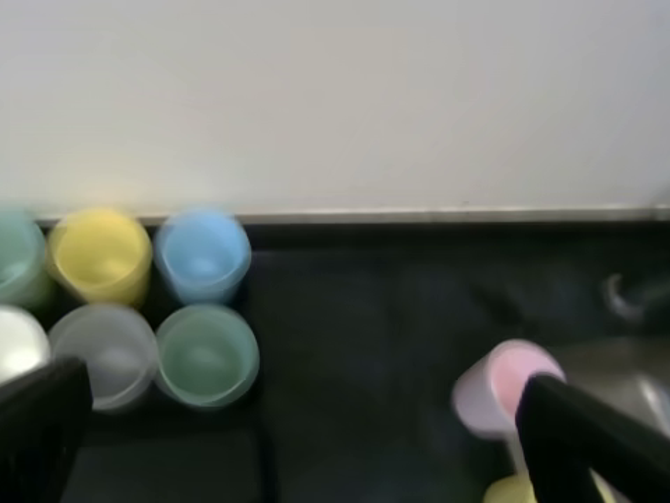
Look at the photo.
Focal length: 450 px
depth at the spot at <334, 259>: 50 centimetres
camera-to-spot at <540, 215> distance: 54 centimetres
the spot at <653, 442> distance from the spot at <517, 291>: 53 centimetres
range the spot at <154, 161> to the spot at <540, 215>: 42 centimetres
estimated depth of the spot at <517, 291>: 57 centimetres
